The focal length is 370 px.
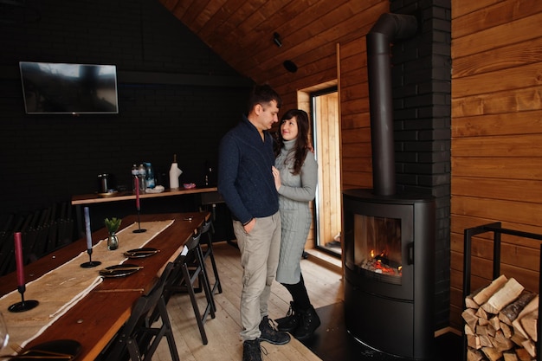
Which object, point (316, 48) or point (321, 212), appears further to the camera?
point (321, 212)

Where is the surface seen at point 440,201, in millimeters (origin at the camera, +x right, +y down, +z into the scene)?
(1150, 141, 2533)

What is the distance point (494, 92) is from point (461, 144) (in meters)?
0.37

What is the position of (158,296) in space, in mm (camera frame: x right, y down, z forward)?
(-481, 494, 1588)

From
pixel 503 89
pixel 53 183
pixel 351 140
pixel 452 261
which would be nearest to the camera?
pixel 503 89

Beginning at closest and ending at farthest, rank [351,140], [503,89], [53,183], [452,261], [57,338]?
[57,338] < [503,89] < [452,261] < [351,140] < [53,183]

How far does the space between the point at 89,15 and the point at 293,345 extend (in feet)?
14.9

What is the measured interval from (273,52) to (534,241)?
326 centimetres

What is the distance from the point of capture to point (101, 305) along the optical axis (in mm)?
1496

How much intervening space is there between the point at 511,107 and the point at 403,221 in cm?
91

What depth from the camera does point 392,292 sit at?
2.33m

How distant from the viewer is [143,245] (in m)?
2.44

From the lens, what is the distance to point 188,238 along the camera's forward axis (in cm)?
268

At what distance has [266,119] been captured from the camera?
7.81 ft

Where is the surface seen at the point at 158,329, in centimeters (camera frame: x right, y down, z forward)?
(-57, 75, 188)

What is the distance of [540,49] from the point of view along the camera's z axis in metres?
2.04

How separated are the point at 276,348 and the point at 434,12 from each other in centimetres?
244

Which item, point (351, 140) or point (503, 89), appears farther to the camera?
point (351, 140)

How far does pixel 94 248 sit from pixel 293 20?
8.91 ft

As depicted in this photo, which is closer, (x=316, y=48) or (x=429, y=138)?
(x=429, y=138)

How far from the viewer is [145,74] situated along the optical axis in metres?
4.80

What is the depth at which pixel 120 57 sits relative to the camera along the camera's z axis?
191 inches

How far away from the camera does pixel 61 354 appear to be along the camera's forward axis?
1108 mm
